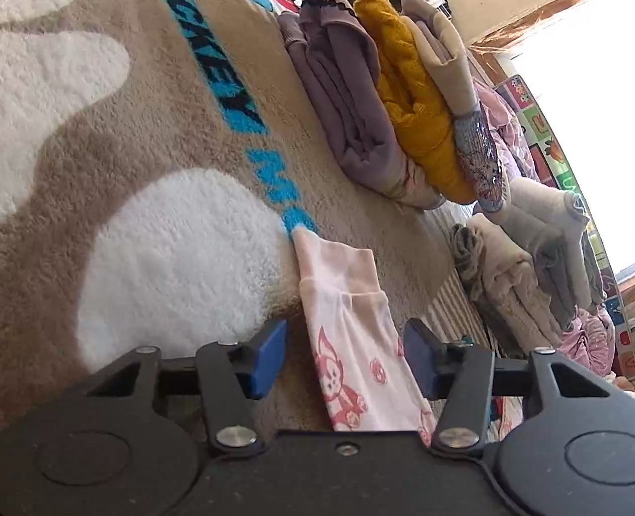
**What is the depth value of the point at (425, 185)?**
349 mm.

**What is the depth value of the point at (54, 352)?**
82 mm.

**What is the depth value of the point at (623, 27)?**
1125 mm.

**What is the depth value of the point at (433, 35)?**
274 mm.

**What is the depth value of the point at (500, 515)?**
40 mm.

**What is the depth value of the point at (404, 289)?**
277 mm.

